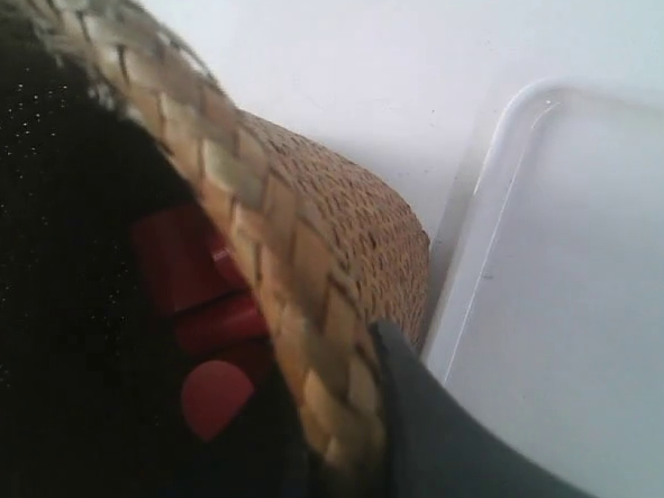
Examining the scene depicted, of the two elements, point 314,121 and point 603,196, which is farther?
point 314,121

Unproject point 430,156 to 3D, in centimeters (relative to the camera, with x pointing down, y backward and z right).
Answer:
(-5.0, -29.7, 5.3)

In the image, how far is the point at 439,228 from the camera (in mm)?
298

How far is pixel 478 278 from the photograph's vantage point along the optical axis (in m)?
0.294

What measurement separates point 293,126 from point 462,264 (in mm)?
123

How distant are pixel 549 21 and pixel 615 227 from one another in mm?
109

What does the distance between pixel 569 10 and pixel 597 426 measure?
0.685 ft

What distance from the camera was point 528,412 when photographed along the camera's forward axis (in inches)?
11.42

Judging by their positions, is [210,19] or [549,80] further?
[210,19]

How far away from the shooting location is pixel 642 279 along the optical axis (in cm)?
27.3

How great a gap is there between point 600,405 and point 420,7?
225mm

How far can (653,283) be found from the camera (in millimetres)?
272

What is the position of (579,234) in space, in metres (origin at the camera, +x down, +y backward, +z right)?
(-0.007, -0.280, 0.124)

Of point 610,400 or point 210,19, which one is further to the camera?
point 210,19

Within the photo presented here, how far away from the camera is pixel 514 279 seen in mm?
289

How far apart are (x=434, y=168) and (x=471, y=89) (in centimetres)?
4.5

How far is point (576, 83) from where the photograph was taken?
27.6 centimetres

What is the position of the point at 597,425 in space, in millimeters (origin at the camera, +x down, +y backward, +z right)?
(87, -282, 132)

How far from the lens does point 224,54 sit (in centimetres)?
32.6

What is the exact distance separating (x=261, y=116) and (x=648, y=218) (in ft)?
0.696

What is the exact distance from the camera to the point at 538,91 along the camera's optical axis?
0.281m
